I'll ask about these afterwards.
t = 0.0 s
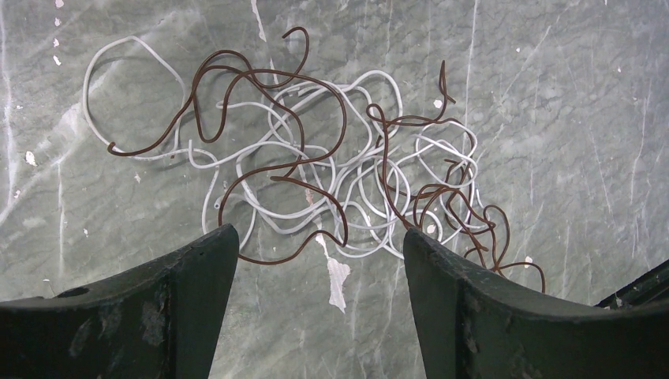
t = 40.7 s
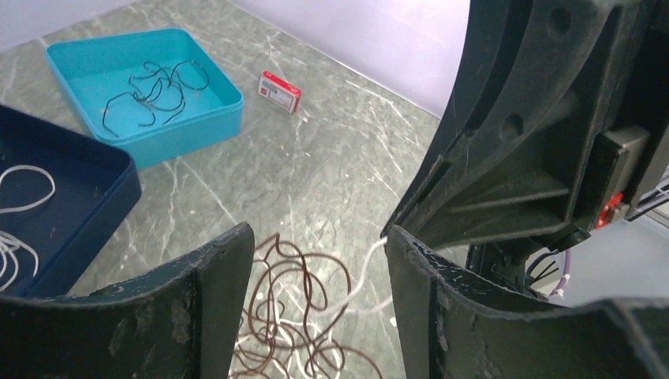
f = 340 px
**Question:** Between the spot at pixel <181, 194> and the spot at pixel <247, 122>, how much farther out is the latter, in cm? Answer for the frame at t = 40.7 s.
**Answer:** 10.1

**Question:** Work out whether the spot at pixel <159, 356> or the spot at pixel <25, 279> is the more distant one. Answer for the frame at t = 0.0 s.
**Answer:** spot at pixel <25, 279>

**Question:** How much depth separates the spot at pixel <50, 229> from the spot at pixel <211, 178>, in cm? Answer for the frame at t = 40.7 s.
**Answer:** 9.6

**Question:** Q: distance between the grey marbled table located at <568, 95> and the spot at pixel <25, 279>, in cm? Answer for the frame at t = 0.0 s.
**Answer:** 41.7

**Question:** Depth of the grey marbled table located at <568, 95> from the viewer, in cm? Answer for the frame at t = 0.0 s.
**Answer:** 30.8

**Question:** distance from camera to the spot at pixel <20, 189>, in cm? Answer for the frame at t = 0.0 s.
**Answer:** 17.0

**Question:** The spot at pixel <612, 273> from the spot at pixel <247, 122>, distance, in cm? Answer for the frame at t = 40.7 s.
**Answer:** 64.9

